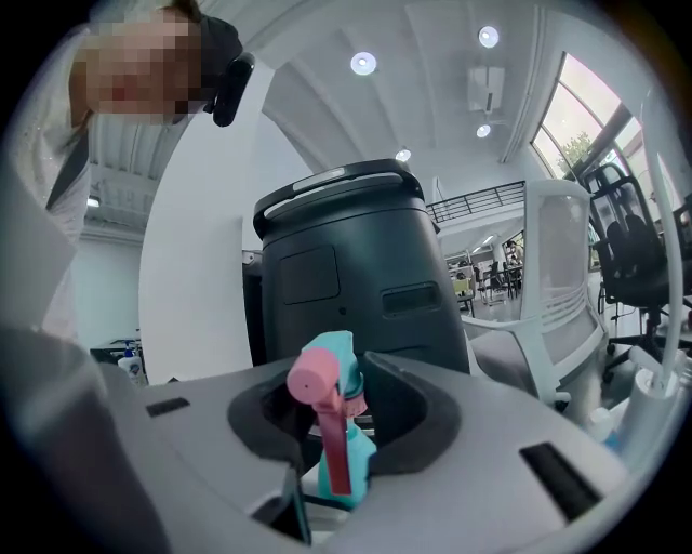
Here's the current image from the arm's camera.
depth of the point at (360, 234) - 36.4 centimetres
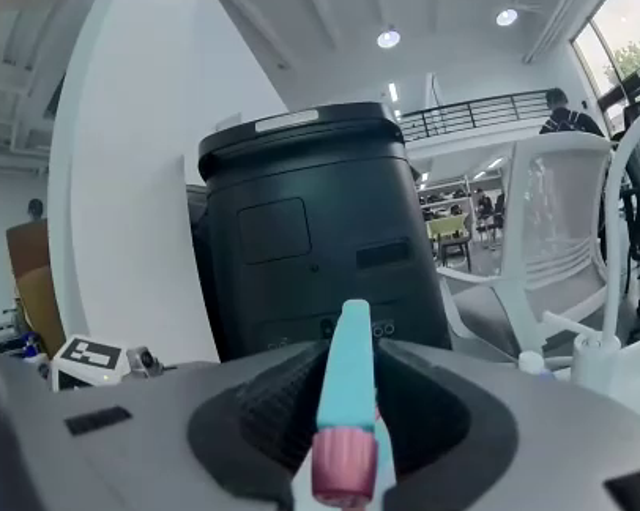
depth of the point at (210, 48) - 168.9 centimetres
